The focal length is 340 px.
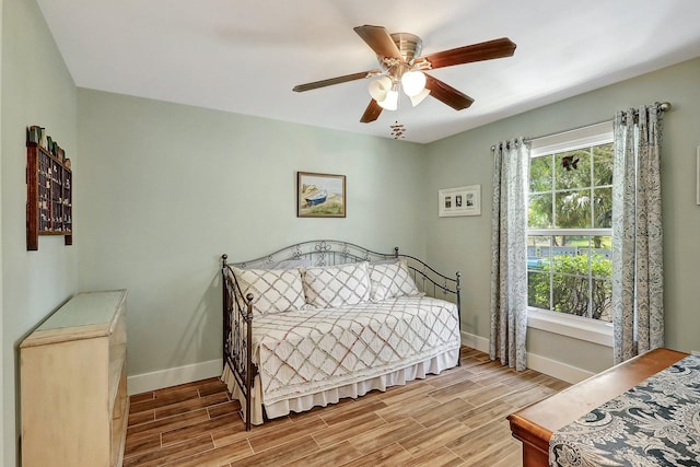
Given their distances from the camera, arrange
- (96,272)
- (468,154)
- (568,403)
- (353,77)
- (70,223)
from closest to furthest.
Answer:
(568,403) → (353,77) → (70,223) → (96,272) → (468,154)

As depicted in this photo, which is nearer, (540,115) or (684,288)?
(684,288)

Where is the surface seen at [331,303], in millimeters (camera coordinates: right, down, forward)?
(-171, 662, 3174)

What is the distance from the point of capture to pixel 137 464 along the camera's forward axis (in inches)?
75.8

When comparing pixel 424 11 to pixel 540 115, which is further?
pixel 540 115

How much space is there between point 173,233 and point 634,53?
11.9ft

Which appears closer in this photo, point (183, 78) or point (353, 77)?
point (353, 77)

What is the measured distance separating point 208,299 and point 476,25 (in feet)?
9.53

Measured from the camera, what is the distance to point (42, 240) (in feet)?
5.56

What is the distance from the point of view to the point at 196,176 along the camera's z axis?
300 centimetres

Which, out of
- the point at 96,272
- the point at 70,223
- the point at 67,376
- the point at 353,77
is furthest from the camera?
the point at 96,272

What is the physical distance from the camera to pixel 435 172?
424 centimetres

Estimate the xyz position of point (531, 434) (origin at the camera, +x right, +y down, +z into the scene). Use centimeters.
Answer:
(51, 57, 94)

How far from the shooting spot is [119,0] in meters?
1.64

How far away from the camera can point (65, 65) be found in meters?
2.22

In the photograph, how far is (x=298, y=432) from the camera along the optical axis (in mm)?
2225

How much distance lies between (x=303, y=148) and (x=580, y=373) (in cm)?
327

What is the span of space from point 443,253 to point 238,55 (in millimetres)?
3046

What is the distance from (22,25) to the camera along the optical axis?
146cm

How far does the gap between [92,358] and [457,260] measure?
343 centimetres

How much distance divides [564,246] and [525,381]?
4.10ft

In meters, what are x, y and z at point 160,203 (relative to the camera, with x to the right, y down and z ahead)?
(-1.62, -0.25, 2.86)

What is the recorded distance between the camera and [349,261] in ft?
12.5
